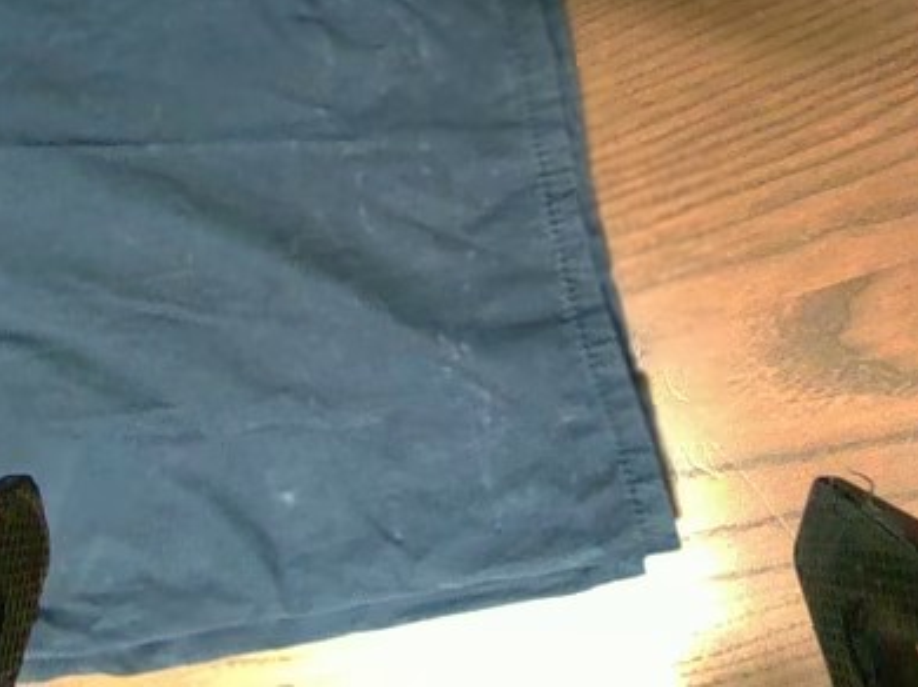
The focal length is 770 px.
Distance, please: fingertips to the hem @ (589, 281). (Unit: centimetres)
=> I'd put it at 19.3 cm.
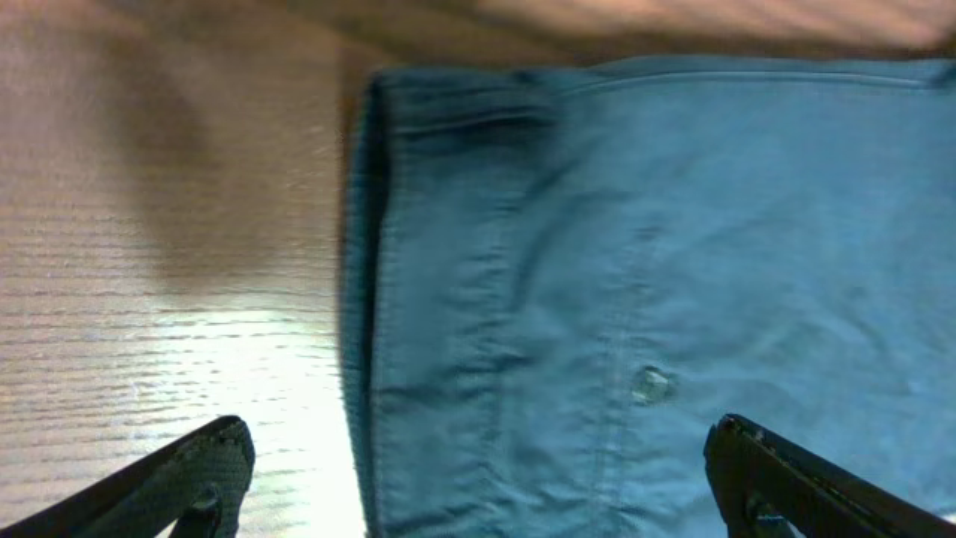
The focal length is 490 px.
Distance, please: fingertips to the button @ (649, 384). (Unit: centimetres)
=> I'd put it at 14.9 cm.
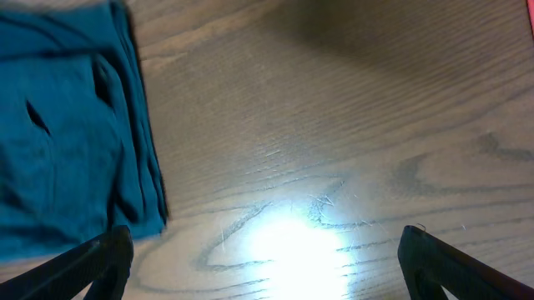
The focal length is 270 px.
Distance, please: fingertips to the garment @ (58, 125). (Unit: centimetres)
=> I'd put it at 35.0 cm.
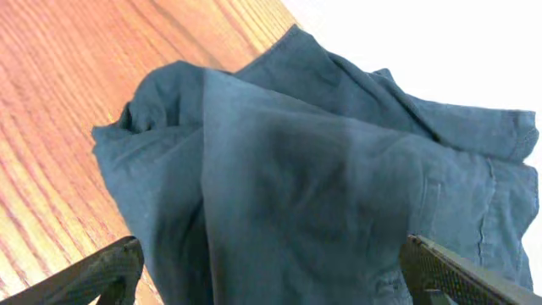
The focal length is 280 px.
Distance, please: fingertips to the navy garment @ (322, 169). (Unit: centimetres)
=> I'd put it at 16.1 cm.
